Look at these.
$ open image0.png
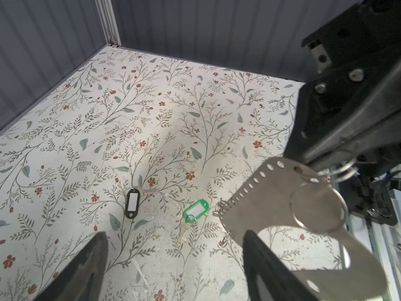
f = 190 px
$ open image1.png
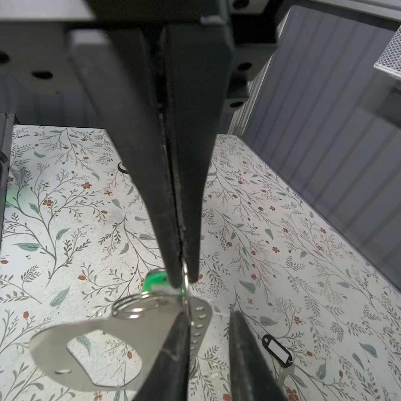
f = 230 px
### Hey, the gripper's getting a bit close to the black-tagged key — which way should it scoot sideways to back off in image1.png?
left

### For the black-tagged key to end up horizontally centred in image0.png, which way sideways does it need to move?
right

